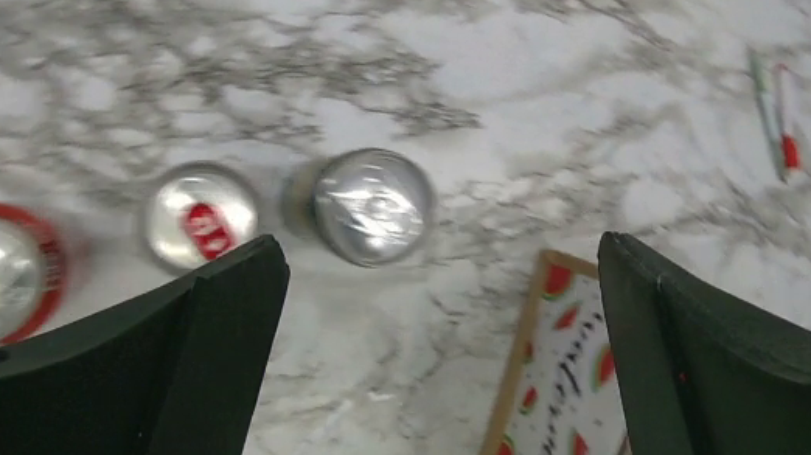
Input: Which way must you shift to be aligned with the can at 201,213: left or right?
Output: Looks like left.
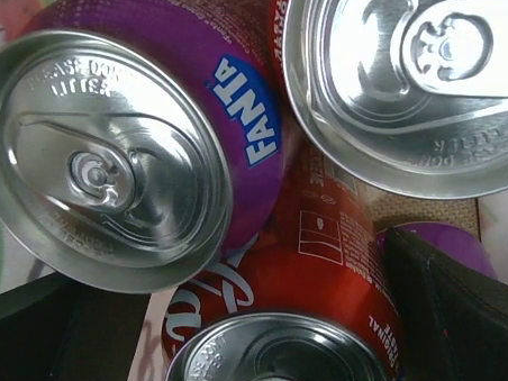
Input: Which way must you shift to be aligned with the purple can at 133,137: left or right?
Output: Looks like left.
